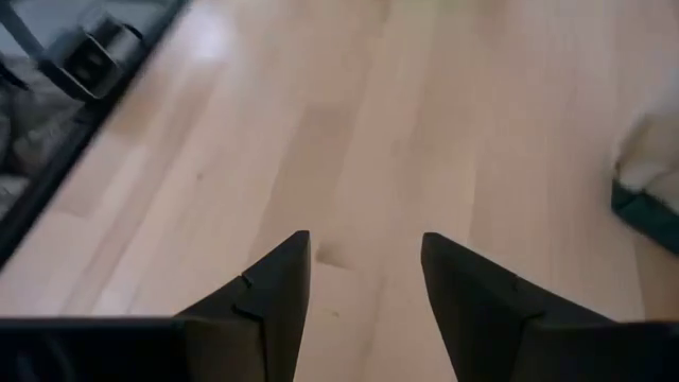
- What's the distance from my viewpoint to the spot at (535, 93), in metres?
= 0.262
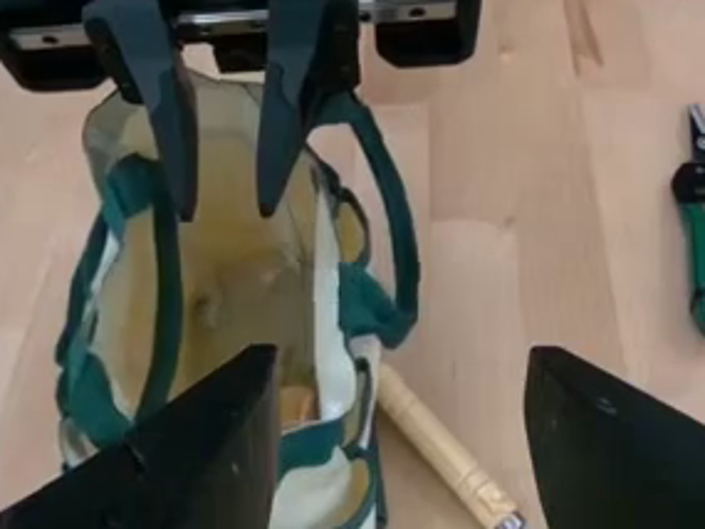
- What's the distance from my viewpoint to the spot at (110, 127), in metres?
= 0.327
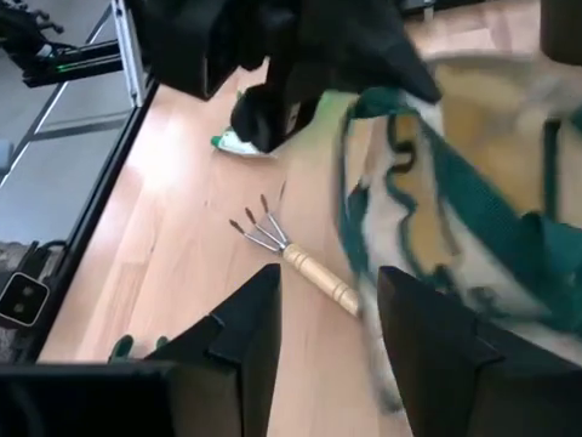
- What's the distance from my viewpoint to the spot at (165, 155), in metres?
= 0.505
